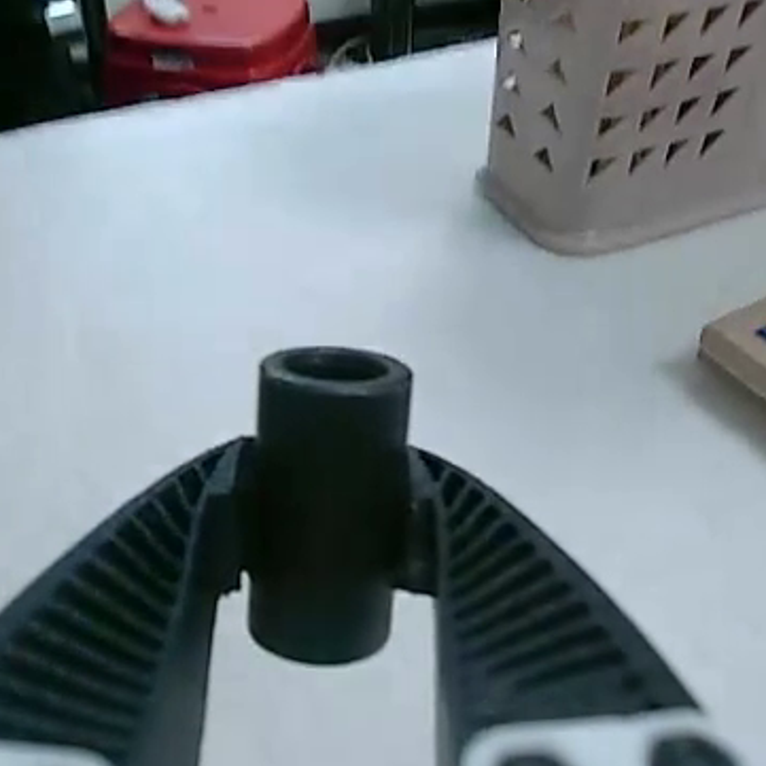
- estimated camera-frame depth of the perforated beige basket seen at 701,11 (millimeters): 300
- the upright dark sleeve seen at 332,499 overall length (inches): 1.6
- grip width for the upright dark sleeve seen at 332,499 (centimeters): 2.1
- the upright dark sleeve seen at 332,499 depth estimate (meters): 0.119
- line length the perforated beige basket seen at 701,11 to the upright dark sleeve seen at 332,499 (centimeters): 24.3
